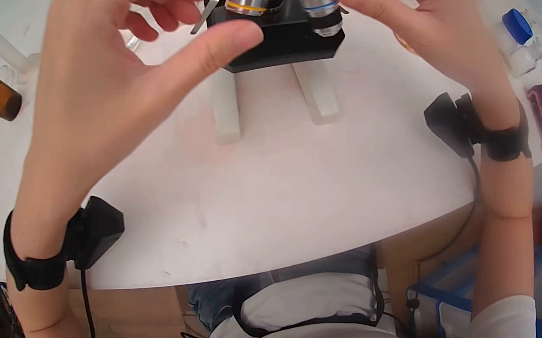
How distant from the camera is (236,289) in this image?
0.346 meters

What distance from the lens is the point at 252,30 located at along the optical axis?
0.305ft

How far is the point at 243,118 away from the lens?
0.761 feet

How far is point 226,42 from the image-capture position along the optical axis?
0.091 meters

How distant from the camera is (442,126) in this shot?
0.189 m

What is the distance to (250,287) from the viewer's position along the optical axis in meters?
0.332

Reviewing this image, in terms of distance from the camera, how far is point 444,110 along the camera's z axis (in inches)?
7.31

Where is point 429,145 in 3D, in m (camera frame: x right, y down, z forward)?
(0.167, -0.024, 0.236)

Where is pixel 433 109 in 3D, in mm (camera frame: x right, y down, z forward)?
(142, -51, 189)

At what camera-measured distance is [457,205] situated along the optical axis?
234 mm

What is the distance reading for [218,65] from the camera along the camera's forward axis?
9.5 centimetres
